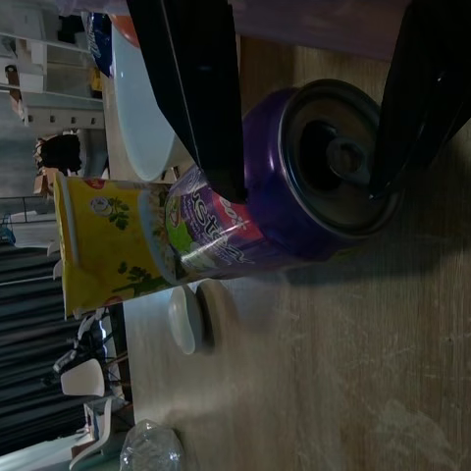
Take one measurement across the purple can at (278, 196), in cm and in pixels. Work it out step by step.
True size ≈ 5.6 cm
Edge pixels: (257, 106), (295, 265)
Apparent size = √((295 - 257)² + (265 - 106)²) = 163 px
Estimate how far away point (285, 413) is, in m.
0.254
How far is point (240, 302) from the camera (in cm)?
29.0
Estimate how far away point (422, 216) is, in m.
0.145
